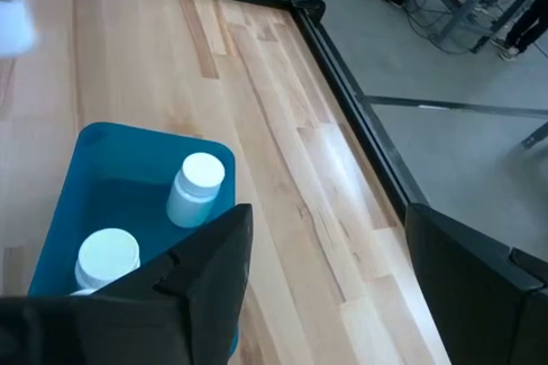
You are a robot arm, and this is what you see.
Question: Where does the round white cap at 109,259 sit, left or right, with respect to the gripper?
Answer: left

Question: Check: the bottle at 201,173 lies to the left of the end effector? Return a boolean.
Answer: True

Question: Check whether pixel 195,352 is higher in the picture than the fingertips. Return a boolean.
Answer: False

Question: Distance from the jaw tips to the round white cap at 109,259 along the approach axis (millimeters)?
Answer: 101

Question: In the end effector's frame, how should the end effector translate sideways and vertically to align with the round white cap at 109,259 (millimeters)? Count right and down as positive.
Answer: -135, 86

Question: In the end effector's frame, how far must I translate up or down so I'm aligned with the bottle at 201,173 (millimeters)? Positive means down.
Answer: 59

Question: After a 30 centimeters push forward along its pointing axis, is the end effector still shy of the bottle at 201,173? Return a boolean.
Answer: False

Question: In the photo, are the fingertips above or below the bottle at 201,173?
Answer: Below

